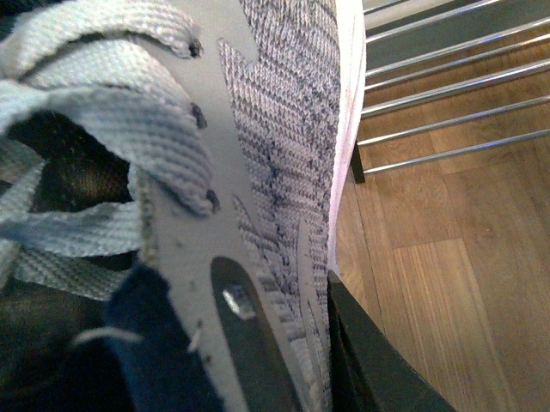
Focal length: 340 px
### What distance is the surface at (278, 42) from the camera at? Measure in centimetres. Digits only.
7.9

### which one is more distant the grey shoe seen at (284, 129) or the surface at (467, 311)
surface at (467, 311)

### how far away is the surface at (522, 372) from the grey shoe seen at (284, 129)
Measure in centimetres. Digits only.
56.2

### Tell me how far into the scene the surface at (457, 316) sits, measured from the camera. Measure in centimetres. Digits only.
50.9

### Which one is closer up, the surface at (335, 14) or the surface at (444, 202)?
surface at (335, 14)

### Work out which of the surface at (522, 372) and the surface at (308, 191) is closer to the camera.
surface at (308, 191)

